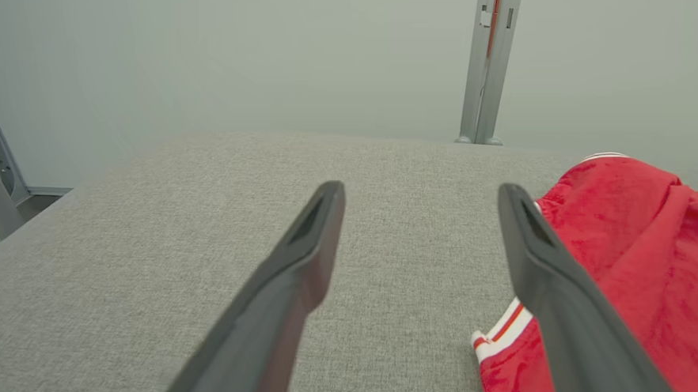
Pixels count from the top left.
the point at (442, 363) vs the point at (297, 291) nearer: The point at (297, 291).
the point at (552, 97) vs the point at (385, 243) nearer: The point at (385, 243).
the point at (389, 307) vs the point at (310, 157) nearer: The point at (389, 307).
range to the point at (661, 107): 697 mm.
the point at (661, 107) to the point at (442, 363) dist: 813 mm.
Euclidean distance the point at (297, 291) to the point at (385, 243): 222 mm.
